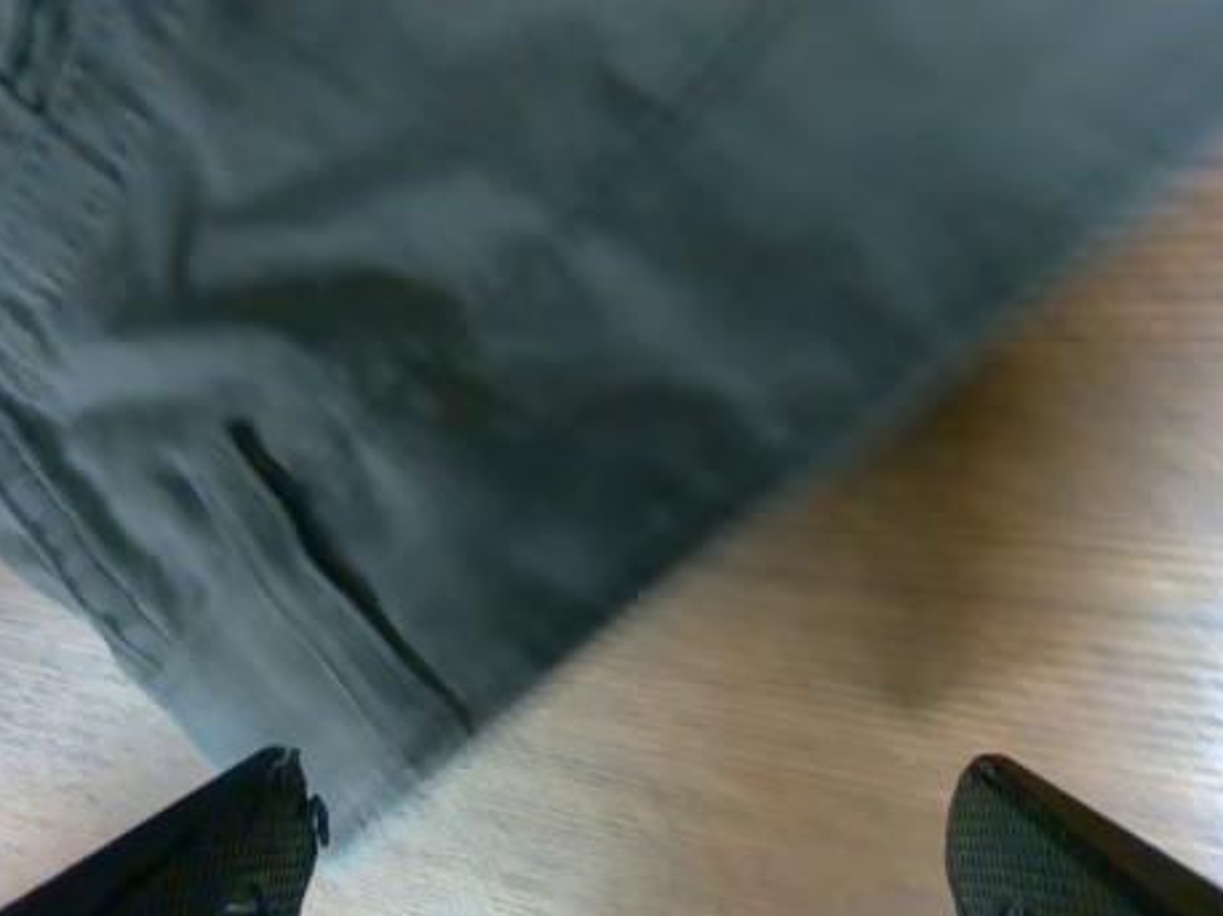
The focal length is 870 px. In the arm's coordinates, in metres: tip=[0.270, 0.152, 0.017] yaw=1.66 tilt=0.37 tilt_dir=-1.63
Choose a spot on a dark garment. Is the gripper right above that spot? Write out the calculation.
Dark garment: at (351, 305)
Spot straight below the gripper: (704, 661)
Error right in the picture ≈ -0.052 m
Error up in the picture ≈ 0.046 m
Picture right, in the arm's axes = (cos(yaw), sin(yaw)) = (cos(1.66), sin(1.66)) = (-0.089, 0.996)
Picture up, in the arm's axes = (-sin(yaw), cos(yaw)) = (-0.996, -0.089)
Move = error right × picture right + error up × picture up = -0.052 × (-0.089, 0.996) + 0.046 × (-0.996, -0.089) = (-0.041, -0.056) m
Goal = tip + move = (0.270, 0.152) + (-0.041, -0.056) = (0.229, 0.096) m
Length of the move = √((-0.041)² + (-0.056)²) = 0.069 m
Lined up (within 0.02 m)? 0.069 ≥ 0.02, so no
